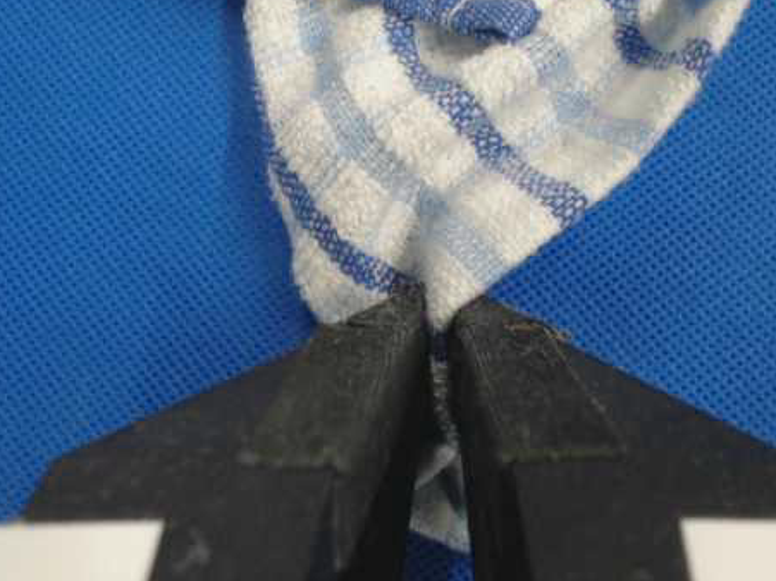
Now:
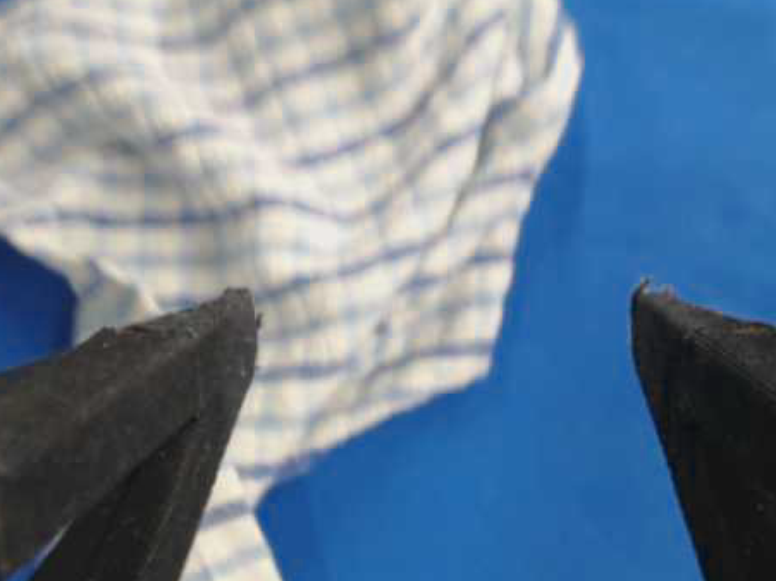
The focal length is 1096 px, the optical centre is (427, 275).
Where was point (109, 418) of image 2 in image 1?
on the gripper
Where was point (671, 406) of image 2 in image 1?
on the gripper
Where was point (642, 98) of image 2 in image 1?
out of view
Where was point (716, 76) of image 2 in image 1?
out of view
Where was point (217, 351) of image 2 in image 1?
on the gripper
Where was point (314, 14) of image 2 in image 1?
out of view
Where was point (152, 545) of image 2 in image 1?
on the gripper
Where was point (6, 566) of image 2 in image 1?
on the gripper
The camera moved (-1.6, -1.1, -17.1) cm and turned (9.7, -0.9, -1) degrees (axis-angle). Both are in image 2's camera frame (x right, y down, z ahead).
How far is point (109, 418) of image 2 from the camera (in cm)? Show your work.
Same point in image 1: it moves with the camera, so can't triangulate
Estimated depth ≈ 11.2 cm
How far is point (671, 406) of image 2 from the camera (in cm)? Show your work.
Same point in image 1: it moves with the camera, so can't triangulate
Estimated depth ≈ 14.5 cm
